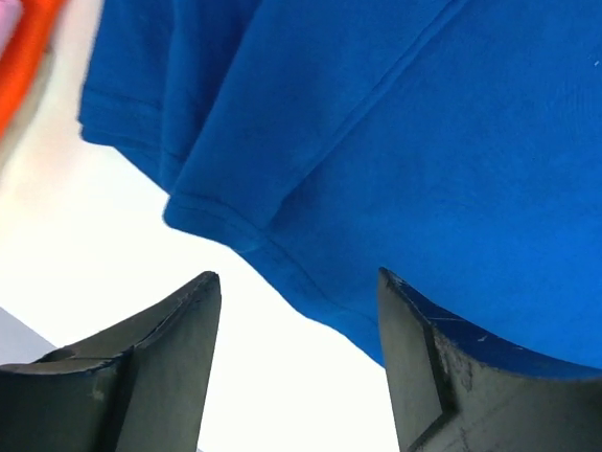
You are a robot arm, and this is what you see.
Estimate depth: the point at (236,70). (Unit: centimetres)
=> The point at (236,70) sits about 14.7 centimetres away.
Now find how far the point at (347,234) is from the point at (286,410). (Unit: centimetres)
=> Approximately 16.1 centimetres.
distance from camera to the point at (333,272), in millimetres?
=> 200 millimetres or so.
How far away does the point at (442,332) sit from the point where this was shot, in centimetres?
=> 8.9 centimetres from the camera.
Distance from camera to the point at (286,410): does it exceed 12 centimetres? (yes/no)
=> yes
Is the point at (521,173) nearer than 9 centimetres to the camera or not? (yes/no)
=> no
